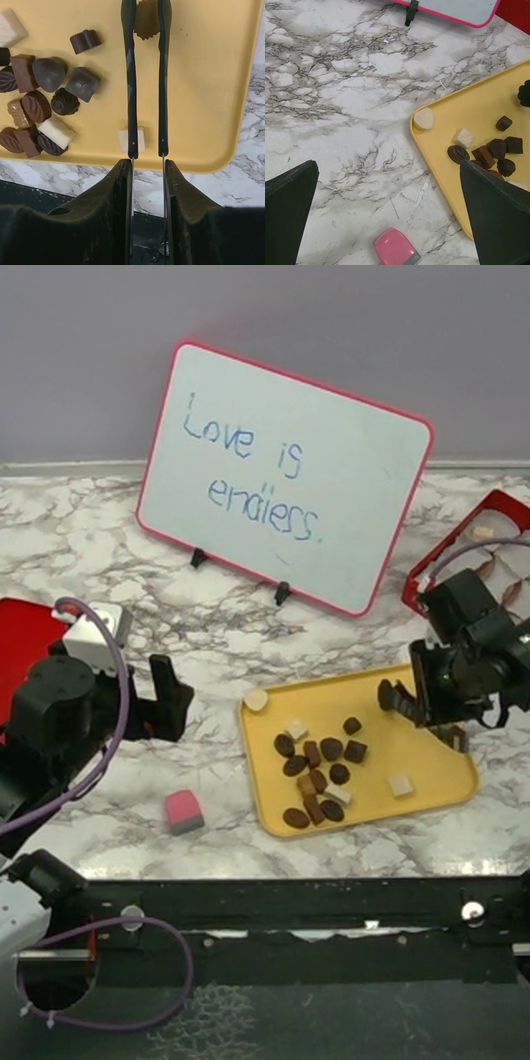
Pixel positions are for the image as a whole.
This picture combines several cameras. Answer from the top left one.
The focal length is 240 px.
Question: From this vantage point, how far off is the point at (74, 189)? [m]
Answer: around 0.333 meters

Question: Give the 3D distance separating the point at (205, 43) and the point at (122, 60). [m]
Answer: around 0.079 meters

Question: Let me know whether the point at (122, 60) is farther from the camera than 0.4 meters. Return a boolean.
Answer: false

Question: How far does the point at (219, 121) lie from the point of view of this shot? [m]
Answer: around 0.243 meters

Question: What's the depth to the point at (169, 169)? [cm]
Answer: around 12.0 centimeters

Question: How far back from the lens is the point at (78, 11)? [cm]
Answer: around 22.3 centimeters

